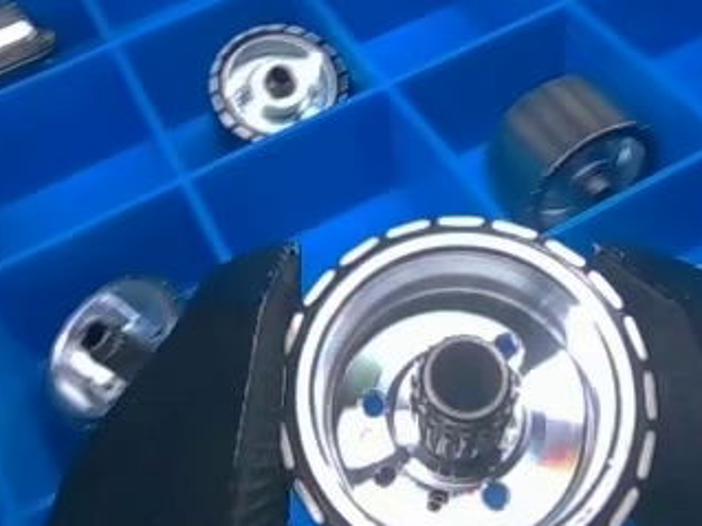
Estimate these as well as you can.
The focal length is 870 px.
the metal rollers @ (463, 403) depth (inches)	3.4
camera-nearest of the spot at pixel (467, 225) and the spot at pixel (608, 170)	spot at pixel (467, 225)
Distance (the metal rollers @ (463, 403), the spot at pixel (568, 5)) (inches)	5.8
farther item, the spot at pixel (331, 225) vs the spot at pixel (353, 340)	spot at pixel (331, 225)
